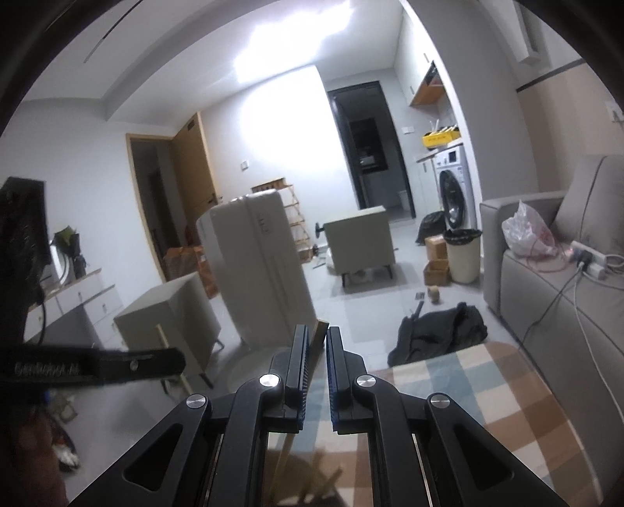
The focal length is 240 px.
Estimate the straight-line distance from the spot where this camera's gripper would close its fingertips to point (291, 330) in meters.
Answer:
0.857

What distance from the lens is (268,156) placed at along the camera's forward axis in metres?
2.542

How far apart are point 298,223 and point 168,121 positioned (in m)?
2.316

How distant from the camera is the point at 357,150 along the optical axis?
314.7cm

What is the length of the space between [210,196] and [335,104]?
2.022 metres

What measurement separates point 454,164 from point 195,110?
120.92 inches

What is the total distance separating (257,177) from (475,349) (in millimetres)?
2789

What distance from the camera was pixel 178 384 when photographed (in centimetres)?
101.0

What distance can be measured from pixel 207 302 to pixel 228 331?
374mm

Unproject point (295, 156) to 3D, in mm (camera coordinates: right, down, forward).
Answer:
(-249, -1311, 2512)

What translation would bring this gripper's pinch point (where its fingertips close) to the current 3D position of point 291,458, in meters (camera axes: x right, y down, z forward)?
(-0.040, 0.240, 0.145)

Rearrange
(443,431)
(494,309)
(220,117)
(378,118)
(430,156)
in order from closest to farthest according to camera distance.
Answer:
(443,431) < (494,309) < (430,156) < (220,117) < (378,118)

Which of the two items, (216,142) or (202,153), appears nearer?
(202,153)

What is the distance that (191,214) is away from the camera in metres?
2.740

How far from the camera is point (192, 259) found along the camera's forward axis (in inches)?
87.01

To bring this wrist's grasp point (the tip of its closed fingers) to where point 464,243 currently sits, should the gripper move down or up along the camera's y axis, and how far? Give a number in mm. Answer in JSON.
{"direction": "up", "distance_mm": 192}

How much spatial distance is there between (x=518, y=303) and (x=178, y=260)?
2.729 metres

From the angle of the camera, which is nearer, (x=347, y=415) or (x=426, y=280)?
(x=347, y=415)

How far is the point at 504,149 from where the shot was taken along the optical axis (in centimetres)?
100.7

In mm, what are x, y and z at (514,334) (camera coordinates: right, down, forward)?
(813, 260, 717)

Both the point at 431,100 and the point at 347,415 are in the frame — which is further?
the point at 431,100

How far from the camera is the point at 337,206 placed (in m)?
2.660

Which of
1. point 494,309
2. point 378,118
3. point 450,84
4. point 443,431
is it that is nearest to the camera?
point 443,431

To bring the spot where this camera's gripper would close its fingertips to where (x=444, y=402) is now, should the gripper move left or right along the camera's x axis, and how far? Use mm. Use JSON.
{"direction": "right", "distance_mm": 43}

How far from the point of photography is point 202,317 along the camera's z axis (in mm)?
1083

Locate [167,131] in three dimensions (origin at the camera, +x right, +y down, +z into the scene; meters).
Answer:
(-2.042, -1.903, 2.379)

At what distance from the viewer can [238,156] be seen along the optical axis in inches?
101.51
